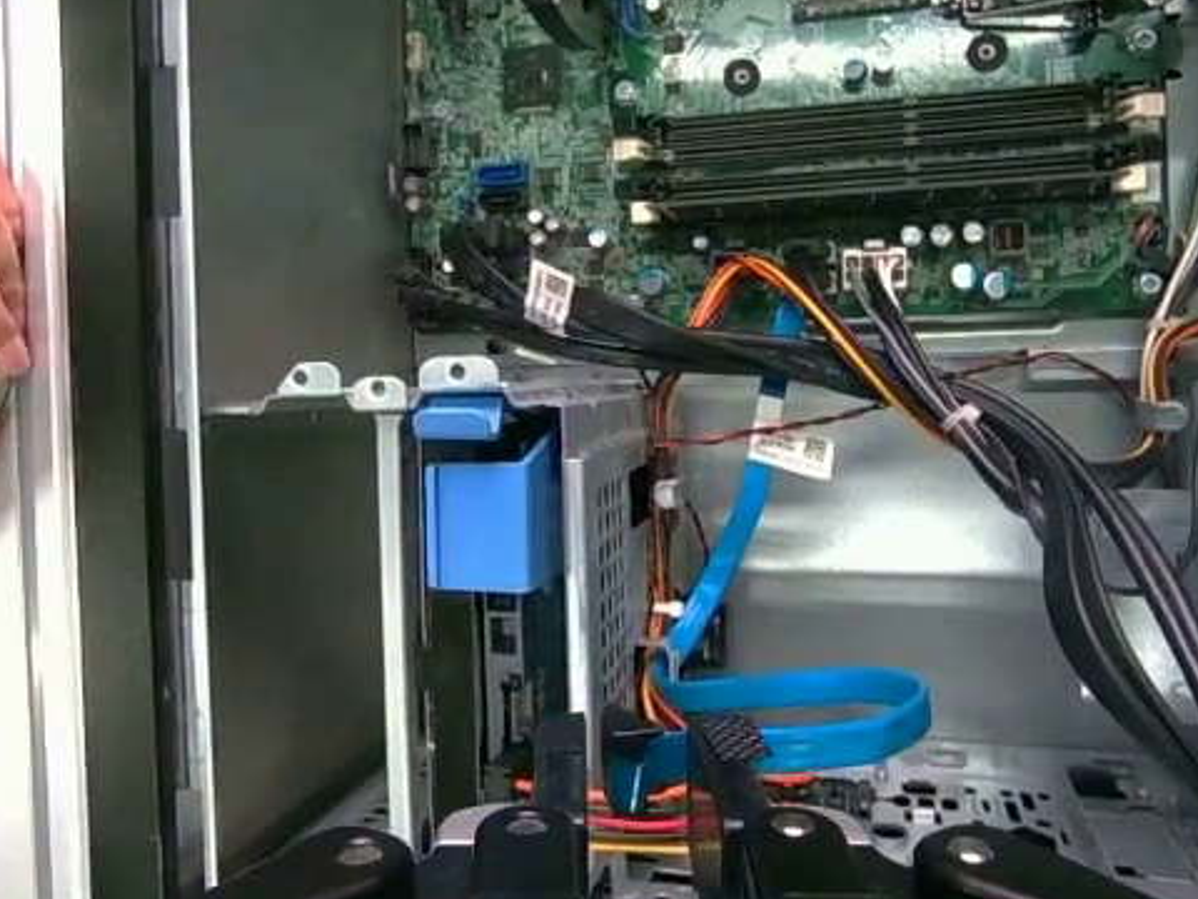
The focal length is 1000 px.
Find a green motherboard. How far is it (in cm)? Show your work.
Location: (702, 36)
Edges: (408, 44), (1176, 44)
Apparent size = 1176 - 408 = 768 px
True size: about 24.8 cm
Distance from the camera = focal length * true size / apparent size = 1000 * 24.8 / 768 = 32.3 cm
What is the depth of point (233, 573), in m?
0.248
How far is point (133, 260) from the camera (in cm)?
20.4
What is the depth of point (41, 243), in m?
0.425
